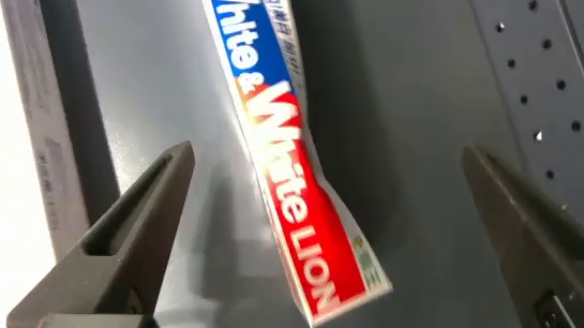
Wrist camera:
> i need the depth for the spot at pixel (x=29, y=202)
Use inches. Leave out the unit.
4.4
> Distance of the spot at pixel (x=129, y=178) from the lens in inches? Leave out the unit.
6.4
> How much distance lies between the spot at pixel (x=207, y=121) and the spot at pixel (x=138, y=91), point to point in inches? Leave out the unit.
1.4
